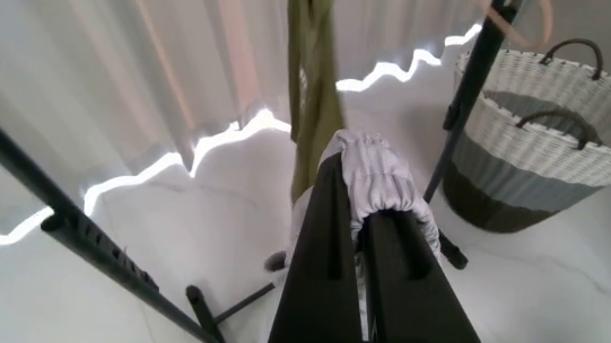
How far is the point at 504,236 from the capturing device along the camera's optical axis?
1.164 meters

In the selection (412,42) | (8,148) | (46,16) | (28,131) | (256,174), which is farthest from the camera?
(412,42)

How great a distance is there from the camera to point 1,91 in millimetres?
962

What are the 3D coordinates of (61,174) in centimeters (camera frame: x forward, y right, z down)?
(121.3, -79.0, 0.9)

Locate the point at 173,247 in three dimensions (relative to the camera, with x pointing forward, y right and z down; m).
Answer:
(1.192, -0.423, 0.245)

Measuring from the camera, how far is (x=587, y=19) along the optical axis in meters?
1.313

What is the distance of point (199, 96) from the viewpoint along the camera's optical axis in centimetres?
129.5

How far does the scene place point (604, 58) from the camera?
1.314 m

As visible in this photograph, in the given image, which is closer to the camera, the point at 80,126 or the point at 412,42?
the point at 80,126

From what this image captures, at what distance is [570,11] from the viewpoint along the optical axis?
134.7 centimetres

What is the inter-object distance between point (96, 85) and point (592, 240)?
5.217 feet

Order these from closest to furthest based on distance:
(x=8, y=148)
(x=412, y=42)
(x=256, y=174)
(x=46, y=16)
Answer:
1. (x=8, y=148)
2. (x=46, y=16)
3. (x=256, y=174)
4. (x=412, y=42)

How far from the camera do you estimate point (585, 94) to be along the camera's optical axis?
3.267 feet

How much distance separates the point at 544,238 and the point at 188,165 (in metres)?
1.254

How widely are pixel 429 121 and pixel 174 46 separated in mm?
970

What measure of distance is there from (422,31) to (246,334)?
1.382m

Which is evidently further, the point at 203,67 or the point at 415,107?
the point at 415,107

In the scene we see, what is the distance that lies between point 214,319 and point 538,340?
89.8 cm

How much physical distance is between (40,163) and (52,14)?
0.500m

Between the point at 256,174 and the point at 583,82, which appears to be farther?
the point at 256,174

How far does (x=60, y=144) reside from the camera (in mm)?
1154

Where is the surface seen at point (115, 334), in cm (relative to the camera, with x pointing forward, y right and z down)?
(104.0, -53.2, 45.9)

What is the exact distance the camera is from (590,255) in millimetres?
1112
